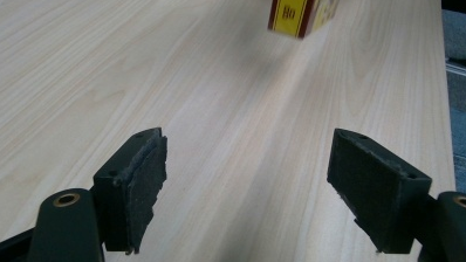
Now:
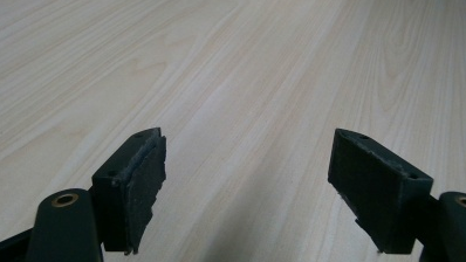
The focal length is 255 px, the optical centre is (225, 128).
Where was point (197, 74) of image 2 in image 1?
[156, 99]
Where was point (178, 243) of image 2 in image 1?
out of view
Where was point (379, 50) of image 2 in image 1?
[347, 49]
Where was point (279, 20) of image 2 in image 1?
[241, 29]
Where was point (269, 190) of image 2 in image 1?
[234, 217]
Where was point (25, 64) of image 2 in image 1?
out of view
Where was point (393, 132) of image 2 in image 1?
hidden
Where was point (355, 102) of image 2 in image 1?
[322, 109]
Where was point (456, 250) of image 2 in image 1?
on the gripper
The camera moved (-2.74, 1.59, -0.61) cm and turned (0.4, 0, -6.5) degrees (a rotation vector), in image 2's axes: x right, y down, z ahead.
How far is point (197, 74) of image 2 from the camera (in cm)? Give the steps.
Same point in image 1: (156, 99)
Lens distortion: small
Without the rotation = (156, 99) rotated by (-0.4, 0, 6.5) degrees = (160, 93)
Disparity in x = 160 - 197 = -37 px
Pixels from centre = 160 - 225 = -65 px
Depth = (focal length * move right - pixels from centre * move ahead) / disparity = (255 * (-2.74) - (-65) * (-0.61)) / (-37) = (-698.7 - 39.65) / (-37) = -738.35 / (-37) = 20.0 cm
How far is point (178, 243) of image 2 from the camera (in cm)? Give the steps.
Same point in image 1: out of view, so can't triangulate
Depth by eye ~ 13.1 cm
